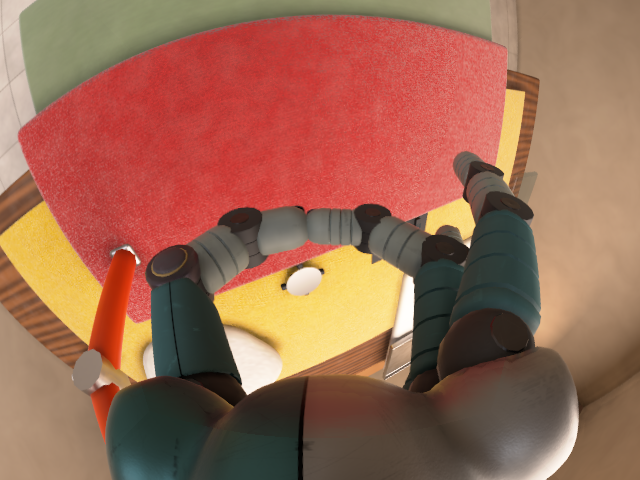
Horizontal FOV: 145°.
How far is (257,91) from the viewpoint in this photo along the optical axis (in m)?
0.347

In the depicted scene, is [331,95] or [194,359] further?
[331,95]

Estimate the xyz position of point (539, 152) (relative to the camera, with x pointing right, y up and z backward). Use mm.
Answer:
(2050, 817, -1627)

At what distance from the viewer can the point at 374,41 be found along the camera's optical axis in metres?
0.360

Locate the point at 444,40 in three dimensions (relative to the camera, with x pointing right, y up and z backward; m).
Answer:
(0.283, 0.453, -0.397)

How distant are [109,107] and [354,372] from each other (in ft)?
5.134

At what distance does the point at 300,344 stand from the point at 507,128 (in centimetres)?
113.3

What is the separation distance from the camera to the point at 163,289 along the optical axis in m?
0.107

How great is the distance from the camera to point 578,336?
1.534 meters

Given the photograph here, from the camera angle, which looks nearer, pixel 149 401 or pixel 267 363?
pixel 149 401

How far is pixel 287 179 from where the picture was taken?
18.09 inches

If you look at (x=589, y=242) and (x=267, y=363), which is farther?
(x=589, y=242)

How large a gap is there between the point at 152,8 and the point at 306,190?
1.497ft

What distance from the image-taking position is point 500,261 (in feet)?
0.225

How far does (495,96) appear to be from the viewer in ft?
1.792

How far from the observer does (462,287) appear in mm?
75

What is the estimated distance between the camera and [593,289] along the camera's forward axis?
53.08 inches

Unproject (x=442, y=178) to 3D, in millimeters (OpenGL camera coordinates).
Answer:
(343, 172, -636)

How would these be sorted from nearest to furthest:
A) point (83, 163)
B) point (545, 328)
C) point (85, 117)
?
point (85, 117) < point (83, 163) < point (545, 328)

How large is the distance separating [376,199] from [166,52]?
1.701 ft

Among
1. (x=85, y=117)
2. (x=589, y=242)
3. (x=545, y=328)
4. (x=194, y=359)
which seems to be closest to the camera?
(x=194, y=359)

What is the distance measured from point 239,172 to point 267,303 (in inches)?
15.59

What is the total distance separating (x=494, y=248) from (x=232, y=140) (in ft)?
1.318
